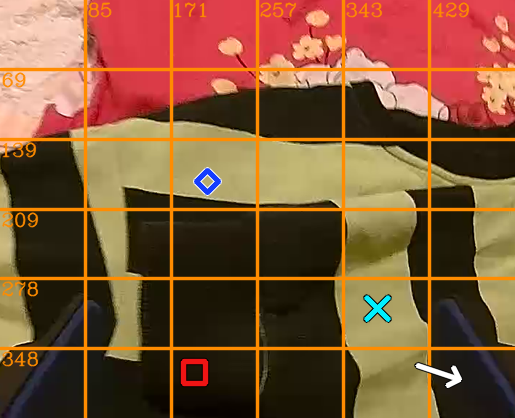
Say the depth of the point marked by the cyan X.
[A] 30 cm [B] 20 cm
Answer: B
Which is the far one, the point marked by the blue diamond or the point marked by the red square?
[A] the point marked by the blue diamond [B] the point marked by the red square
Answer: A
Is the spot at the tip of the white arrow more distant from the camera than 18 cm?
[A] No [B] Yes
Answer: A
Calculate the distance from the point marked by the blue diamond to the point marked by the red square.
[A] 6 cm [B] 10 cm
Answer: B
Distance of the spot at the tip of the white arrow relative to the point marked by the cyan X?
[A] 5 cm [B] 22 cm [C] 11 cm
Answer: C
